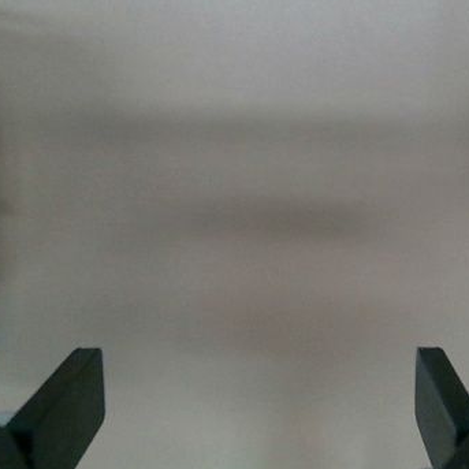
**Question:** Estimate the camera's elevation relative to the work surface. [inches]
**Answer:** 20.6

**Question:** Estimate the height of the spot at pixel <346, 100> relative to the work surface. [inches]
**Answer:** 0.0

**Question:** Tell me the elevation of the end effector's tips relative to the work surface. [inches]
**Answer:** 15.0

